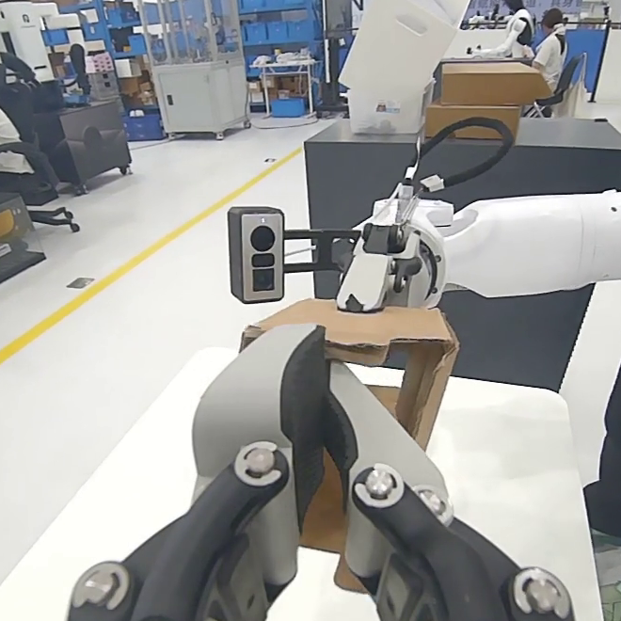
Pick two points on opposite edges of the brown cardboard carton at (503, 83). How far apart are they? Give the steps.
Physical span ≈ 22.3 cm
Opposite edges: (441, 83), (547, 83)
Span in the image = 547 - 441 = 106 px
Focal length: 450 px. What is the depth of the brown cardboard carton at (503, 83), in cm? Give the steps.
Distance = focal length × physical span / span in the image = 450 × 22.3 / 106 = 94.7 cm
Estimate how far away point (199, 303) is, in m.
2.260
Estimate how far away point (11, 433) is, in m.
1.587
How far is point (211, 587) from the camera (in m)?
0.073
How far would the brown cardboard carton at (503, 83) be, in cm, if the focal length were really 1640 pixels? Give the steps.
Distance = focal length × physical span / span in the image = 1640 × 22.3 / 106 = 345.0 cm
